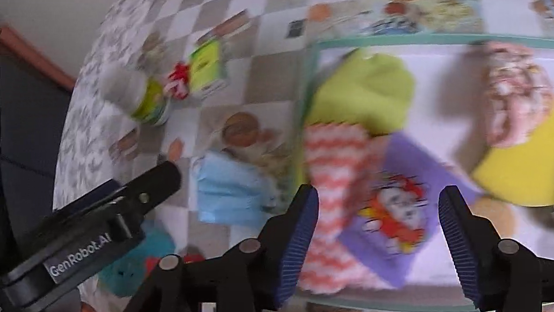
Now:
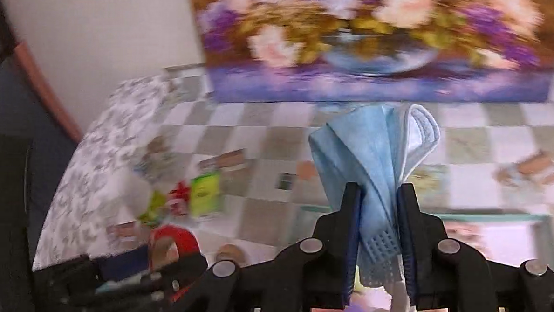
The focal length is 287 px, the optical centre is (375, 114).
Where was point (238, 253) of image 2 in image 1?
[248, 119]
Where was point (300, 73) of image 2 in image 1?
out of view
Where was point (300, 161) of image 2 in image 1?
[311, 5]
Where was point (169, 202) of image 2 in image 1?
[167, 86]
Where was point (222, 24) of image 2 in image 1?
out of view
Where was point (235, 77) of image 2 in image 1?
out of view
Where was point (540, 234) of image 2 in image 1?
out of view
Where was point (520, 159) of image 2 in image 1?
out of view
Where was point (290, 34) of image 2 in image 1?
out of view
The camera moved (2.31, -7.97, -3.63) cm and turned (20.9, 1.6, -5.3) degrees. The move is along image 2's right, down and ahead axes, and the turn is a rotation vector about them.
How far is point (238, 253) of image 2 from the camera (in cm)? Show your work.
Same point in image 1: (248, 119)
Lens distortion: too large to triangulate
Depth ≈ 30.1 cm
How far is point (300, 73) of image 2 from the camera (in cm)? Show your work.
Same point in image 1: out of view, so can't triangulate
Depth ≈ 43.7 cm
